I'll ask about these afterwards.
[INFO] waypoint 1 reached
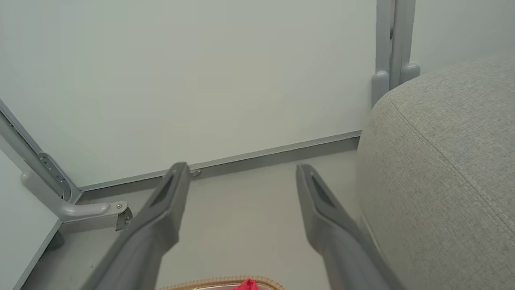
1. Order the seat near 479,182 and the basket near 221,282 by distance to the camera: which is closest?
Of the seat near 479,182 and the basket near 221,282, the one in front from the camera's view is the seat.
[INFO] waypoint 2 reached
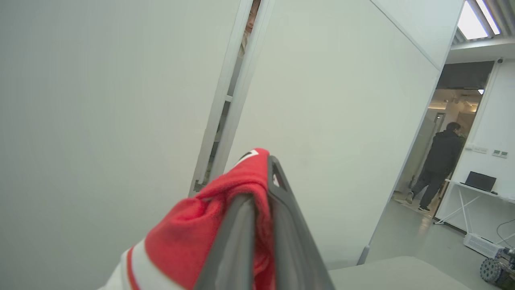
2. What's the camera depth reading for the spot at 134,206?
As far as I can tell, the spot at 134,206 is 48.2 centimeters from the camera.
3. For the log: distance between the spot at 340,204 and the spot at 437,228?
The spot at 340,204 and the spot at 437,228 sit about 216.8 centimeters from each other.
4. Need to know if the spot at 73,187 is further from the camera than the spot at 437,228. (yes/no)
no
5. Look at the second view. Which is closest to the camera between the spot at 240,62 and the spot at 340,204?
Between the spot at 240,62 and the spot at 340,204, the lens is nearest to the spot at 240,62.
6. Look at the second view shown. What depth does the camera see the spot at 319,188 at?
The estimated depth of the spot at 319,188 from the camera is 75.8 centimeters.
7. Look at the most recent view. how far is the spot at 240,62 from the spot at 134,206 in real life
The distance separating the spot at 134,206 and the spot at 240,62 is roughly 45.7 centimeters.
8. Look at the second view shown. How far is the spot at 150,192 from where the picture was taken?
Measured from the camera, the spot at 150,192 is 49.3 centimeters away.
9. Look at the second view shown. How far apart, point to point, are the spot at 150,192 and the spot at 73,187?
The spot at 73,187 lies at a distance from the spot at 150,192 of about 15.6 centimeters.
